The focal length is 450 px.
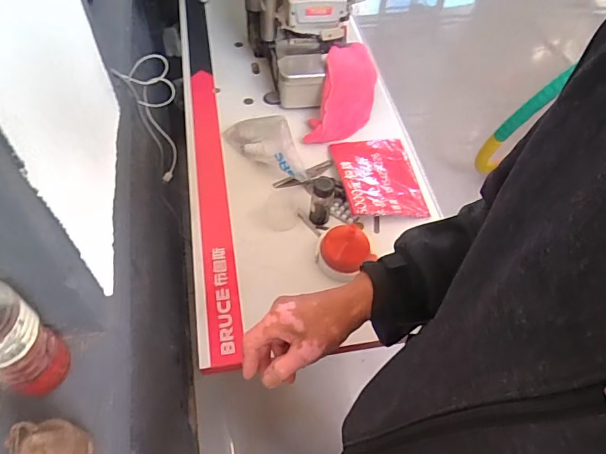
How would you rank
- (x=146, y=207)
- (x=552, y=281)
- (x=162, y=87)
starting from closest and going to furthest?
(x=552, y=281), (x=162, y=87), (x=146, y=207)

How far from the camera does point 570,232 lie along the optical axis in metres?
0.253

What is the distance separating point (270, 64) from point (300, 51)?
4.38 inches

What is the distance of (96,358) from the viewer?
521 millimetres

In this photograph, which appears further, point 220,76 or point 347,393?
point 347,393

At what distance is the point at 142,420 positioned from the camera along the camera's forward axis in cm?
69.9

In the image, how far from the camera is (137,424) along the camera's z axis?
683mm

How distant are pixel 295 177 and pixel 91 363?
0.561m

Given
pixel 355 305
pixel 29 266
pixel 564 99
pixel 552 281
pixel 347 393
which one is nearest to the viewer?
pixel 552 281

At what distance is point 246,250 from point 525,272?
2.109 ft

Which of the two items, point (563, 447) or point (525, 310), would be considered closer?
point (563, 447)

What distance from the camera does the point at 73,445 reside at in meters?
0.407

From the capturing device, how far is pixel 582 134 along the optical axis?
28.2 cm

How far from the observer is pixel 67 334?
52.1cm

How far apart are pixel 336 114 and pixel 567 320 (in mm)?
867

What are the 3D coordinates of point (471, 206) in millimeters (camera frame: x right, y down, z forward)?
(197, -24, 528)

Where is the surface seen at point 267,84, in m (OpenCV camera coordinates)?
(-0.092, -0.371, 1.175)

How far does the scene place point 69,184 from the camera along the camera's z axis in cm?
61.0

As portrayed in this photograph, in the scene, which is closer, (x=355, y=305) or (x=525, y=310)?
(x=525, y=310)

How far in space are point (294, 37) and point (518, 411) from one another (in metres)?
0.994

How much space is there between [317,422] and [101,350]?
3.597 feet

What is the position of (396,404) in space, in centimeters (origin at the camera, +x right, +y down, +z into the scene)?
(7.2, 13.8, 35.3)

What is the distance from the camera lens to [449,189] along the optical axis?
2.095 metres
